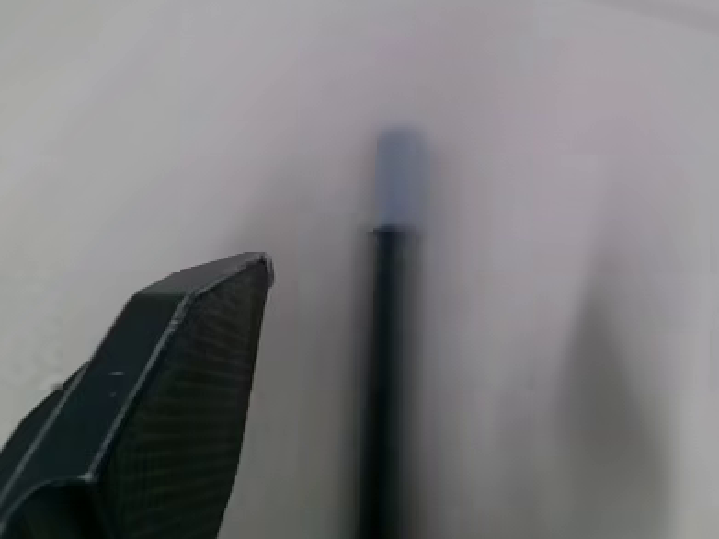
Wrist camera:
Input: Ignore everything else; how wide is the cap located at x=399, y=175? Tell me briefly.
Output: About 11 mm.
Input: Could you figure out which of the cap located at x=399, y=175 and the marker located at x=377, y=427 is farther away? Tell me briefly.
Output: Looks like the cap.
